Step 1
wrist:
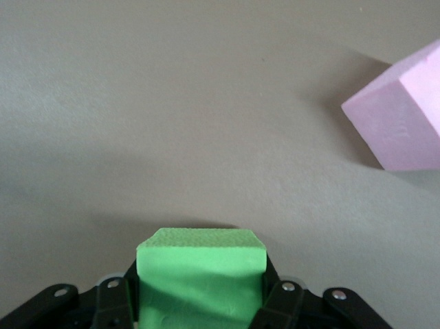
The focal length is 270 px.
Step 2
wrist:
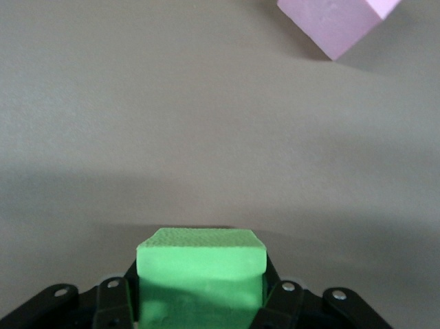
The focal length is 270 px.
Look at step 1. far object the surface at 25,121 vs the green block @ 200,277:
The surface at 25,121
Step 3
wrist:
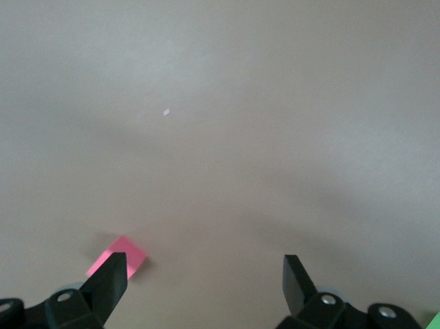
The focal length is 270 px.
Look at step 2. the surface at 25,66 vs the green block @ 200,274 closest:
The green block @ 200,274
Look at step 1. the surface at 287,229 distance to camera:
19.6 cm
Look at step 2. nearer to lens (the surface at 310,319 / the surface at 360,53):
The surface at 310,319
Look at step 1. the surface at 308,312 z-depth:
10.4 cm
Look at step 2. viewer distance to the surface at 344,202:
20.7 cm
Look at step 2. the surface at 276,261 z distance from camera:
20.1 cm
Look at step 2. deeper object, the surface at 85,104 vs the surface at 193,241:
The surface at 85,104
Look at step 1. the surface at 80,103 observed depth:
18.1 cm
